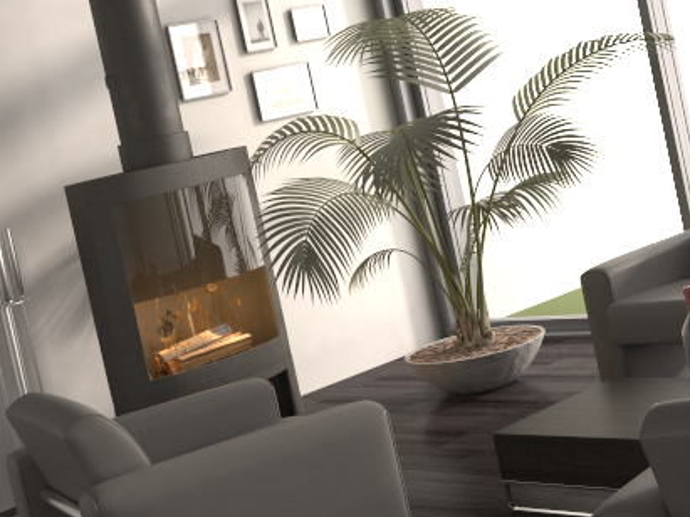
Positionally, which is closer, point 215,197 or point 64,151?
point 215,197

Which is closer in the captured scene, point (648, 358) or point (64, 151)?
point (648, 358)

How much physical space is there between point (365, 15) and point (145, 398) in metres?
2.61

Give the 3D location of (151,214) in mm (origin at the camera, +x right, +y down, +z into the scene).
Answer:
(-754, -177, 5855)

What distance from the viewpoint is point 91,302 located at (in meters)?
5.93

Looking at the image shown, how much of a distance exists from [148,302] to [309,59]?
1696 millimetres

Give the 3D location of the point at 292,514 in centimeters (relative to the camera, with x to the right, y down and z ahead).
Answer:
(-13, 65, 388)

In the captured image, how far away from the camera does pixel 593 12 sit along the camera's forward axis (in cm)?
875

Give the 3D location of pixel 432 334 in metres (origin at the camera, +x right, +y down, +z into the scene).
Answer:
(0.45, 0.39, 7.75)

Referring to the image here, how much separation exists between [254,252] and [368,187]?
145 centimetres

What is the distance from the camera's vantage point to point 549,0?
27.9 feet

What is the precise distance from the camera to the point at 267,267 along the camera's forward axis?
6.30 metres

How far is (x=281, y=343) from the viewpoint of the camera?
20.7 feet

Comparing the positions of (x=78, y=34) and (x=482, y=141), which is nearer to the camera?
(x=78, y=34)

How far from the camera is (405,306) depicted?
7638 millimetres

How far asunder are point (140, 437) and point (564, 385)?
2226mm

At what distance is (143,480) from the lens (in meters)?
3.74

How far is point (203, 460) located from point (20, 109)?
292 cm

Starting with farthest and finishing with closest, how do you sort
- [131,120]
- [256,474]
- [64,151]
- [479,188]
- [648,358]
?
[479,188] > [64,151] > [131,120] > [648,358] > [256,474]

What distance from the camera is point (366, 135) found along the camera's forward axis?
6.98 metres

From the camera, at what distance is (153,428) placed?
4.56 meters

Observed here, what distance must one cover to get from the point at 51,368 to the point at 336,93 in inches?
81.1

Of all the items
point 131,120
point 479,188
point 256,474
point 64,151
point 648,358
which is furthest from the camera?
point 479,188
